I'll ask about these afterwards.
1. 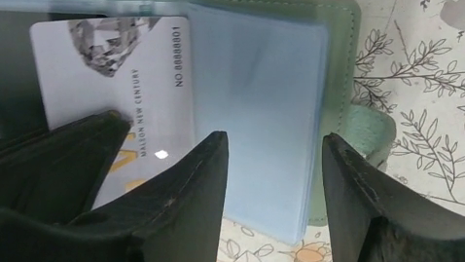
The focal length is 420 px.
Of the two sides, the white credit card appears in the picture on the left.
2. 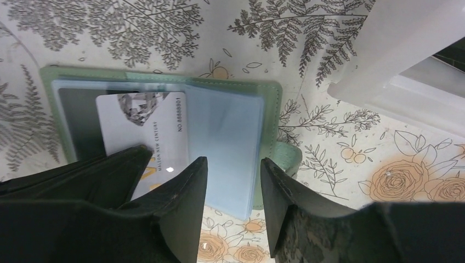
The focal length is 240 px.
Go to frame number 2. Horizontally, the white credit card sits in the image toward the left.
